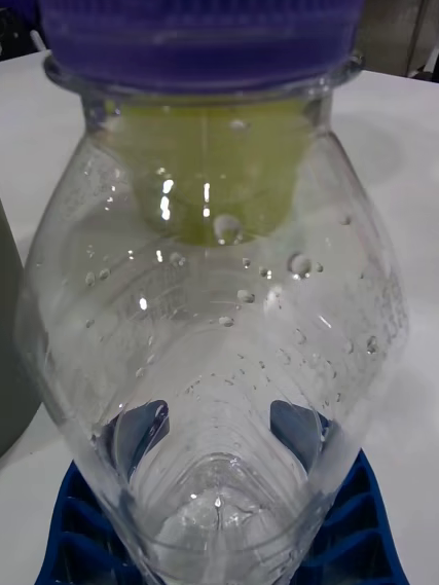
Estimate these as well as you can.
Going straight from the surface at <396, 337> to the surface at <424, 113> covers 434 mm.
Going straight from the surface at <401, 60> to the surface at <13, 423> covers 3806 mm.
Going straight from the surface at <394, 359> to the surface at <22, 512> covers 233 mm.
